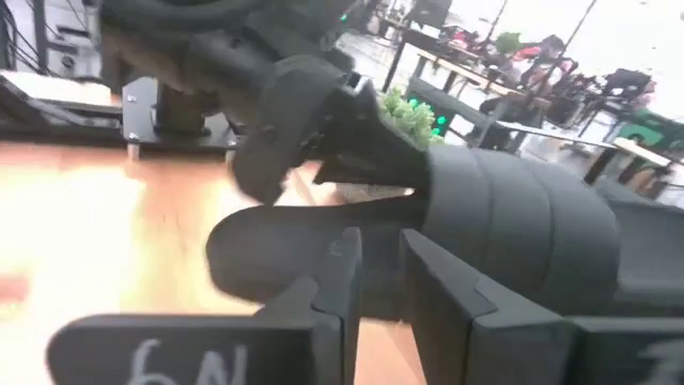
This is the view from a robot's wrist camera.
Could you check if the spot at <449, 204> is closer to the camera than 80 millimeters?
[A] Yes
[B] No
-> B
What distance separates the spot at <508, 61> from the camera?
[A] 2907 millimeters
[B] 4287 millimeters
-> A
camera to the spot at <36, 224> distance pls
[A] 373 millimeters
[B] 262 millimeters
[C] 530 millimeters
-> B
